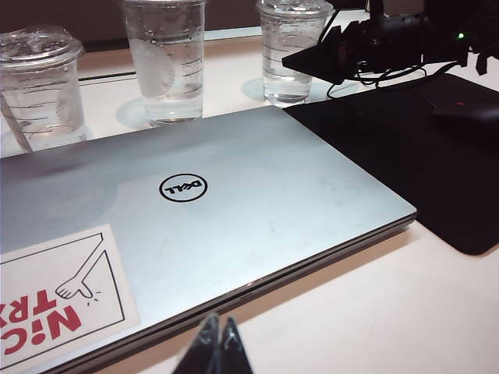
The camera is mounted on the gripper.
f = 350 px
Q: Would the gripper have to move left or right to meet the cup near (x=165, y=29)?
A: Left.
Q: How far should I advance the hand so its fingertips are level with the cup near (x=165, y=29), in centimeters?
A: ~30.3 centimeters.
